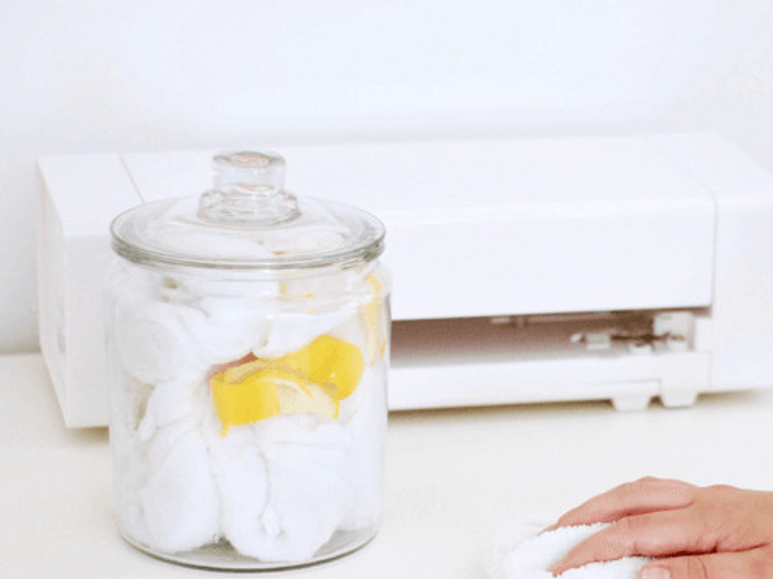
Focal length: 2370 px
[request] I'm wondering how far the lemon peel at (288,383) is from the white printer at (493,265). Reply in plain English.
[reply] Between the white printer at (493,265) and the lemon peel at (288,383), the distance is 0.28 metres.
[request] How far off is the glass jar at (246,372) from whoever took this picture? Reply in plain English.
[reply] The camera depth at the glass jar at (246,372) is 1.37 metres.
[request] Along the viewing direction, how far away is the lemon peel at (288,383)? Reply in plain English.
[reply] The distance between the lens and the lemon peel at (288,383) is 1.37 metres.
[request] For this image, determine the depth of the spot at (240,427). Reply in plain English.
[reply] From the viewpoint of this photo, the spot at (240,427) is 1.37 metres away.
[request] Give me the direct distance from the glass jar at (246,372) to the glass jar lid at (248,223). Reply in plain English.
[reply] A string stretched from the glass jar at (246,372) to the glass jar lid at (248,223) would measure 0.09 metres.
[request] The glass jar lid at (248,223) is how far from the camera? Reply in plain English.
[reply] The depth of the glass jar lid at (248,223) is 1.39 metres.
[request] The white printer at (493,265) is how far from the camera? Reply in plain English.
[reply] From where the picture was taken, the white printer at (493,265) is about 1.61 metres away.
